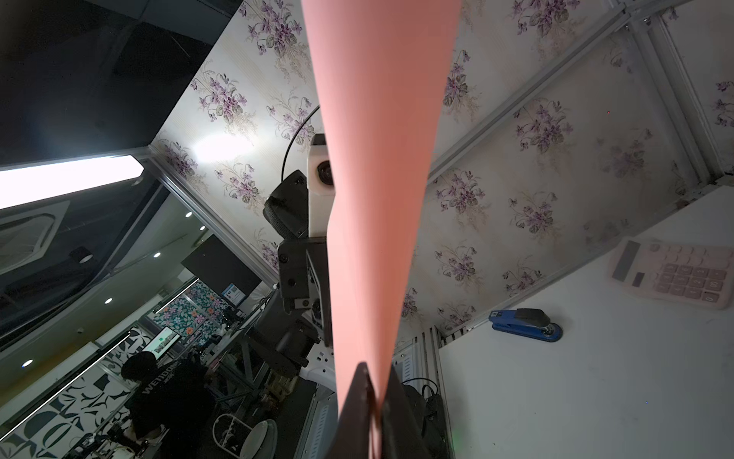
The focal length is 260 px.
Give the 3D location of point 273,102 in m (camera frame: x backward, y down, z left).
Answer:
(-0.646, -0.293, 0.242)

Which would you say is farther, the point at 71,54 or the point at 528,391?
the point at 71,54

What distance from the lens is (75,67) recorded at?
7.022 feet

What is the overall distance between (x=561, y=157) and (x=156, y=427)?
10.337 feet

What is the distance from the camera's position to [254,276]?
948 mm

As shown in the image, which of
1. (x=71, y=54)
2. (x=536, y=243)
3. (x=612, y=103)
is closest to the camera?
(x=612, y=103)

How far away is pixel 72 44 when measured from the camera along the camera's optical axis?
2.048 meters

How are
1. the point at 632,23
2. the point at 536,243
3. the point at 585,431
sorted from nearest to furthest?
the point at 585,431 < the point at 632,23 < the point at 536,243

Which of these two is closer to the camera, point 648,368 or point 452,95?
point 648,368

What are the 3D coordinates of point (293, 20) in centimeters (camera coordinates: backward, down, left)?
(-57.8, -43.4, 17.1)

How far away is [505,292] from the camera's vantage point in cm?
76.0

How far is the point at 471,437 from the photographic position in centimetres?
51.5

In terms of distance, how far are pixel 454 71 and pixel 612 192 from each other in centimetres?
47.7

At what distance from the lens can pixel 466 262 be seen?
745mm

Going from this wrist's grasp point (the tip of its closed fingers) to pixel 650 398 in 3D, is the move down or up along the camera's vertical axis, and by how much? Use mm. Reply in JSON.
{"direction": "down", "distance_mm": 186}

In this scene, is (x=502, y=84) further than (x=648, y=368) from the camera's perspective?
Yes

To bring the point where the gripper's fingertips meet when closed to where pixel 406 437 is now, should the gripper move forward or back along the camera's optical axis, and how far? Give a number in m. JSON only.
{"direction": "back", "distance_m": 0.035}

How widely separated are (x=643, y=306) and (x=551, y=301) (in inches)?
6.13

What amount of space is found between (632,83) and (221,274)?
1210 mm

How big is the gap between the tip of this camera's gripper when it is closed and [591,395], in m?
0.543

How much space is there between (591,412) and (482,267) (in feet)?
1.222

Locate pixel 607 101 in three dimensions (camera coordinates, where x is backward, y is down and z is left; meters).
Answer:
(-0.568, -0.259, -0.525)

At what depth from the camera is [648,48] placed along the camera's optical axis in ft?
1.655

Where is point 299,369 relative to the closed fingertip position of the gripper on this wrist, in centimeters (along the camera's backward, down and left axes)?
(-37.8, 19.2, 13.0)

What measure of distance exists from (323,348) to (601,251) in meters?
0.701

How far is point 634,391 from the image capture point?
1.305ft

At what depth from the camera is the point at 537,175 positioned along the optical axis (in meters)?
0.641
